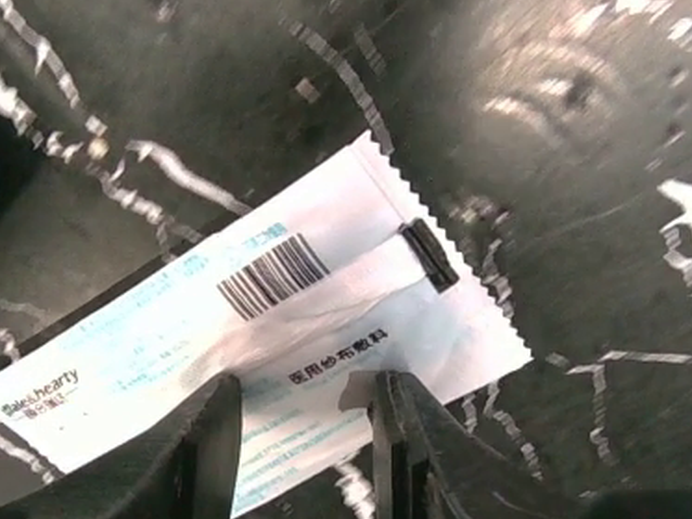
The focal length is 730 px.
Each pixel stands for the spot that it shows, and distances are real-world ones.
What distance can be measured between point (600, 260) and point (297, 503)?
88 mm

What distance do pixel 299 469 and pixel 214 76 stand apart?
8.8 cm

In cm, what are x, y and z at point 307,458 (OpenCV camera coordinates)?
(-0.9, 4.4, 15.9)

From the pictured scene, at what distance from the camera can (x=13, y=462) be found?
0.16m

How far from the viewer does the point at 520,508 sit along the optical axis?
7.5 cm

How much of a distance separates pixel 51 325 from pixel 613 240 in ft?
0.36

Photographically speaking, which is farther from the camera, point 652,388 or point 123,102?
point 652,388

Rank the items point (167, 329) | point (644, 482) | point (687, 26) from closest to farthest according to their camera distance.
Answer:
point (687, 26) < point (167, 329) < point (644, 482)

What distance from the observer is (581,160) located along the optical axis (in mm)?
126

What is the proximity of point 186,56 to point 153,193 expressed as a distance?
0.03 meters

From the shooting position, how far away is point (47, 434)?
0.515ft

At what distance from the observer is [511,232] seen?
0.13 m

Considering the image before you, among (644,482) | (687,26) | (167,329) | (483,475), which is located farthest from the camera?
(644,482)

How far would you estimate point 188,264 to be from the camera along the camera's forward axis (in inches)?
5.30

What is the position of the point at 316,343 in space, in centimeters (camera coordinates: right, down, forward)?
(-0.6, 1.7, 14.3)

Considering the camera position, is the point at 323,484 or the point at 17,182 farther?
the point at 323,484

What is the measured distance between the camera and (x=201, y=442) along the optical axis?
10.7 cm

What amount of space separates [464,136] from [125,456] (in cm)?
7.4

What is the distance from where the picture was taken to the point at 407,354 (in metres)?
0.14

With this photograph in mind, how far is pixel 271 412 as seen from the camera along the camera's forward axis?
15.2cm

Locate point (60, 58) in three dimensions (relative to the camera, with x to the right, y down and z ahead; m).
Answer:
(-0.046, -0.032, 0.119)

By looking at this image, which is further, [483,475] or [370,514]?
[370,514]
